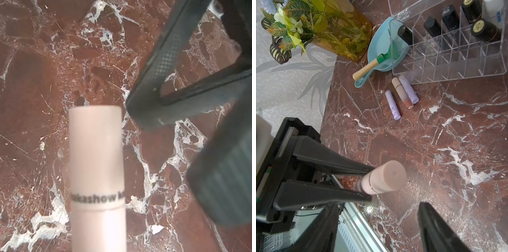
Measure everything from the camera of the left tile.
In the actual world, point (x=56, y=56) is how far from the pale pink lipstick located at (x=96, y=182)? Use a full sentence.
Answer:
distance from point (x=56, y=56) to the pale pink lipstick located at (x=96, y=182) is roughly 298 mm
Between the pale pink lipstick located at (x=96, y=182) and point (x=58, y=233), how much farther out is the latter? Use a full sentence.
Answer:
The additional distance from the camera to point (x=58, y=233), beyond the pale pink lipstick located at (x=96, y=182), is 184 mm.
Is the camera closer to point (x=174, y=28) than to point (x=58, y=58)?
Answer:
yes
